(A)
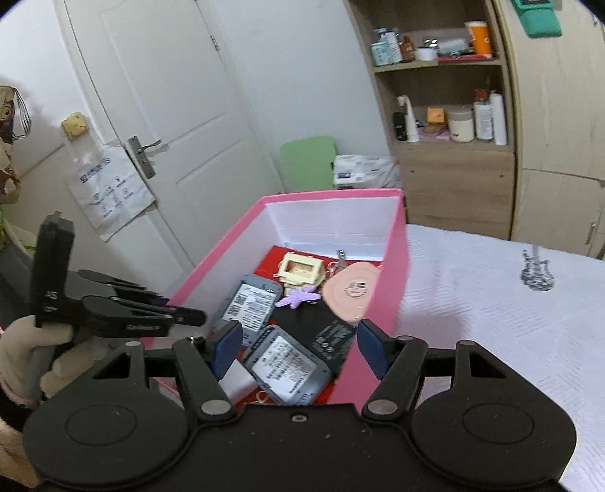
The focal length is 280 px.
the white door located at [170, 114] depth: 1.098 meters.
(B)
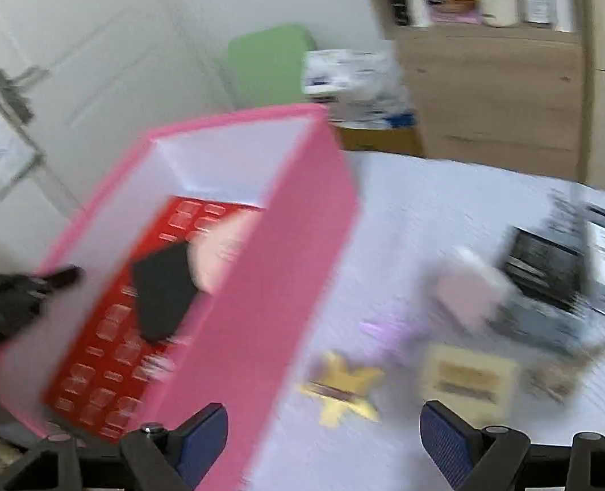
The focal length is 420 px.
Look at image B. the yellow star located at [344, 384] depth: 0.254 meters.
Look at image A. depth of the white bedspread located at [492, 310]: 0.270 meters.
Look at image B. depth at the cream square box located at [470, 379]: 0.208 meters.
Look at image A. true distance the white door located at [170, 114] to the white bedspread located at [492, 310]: 1.373 meters.
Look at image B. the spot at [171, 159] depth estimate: 0.414 meters.
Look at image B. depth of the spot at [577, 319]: 0.215 meters.
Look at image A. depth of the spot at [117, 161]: 0.948 meters.
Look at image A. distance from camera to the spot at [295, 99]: 1.363 meters.
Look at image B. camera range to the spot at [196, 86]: 1.545 meters.
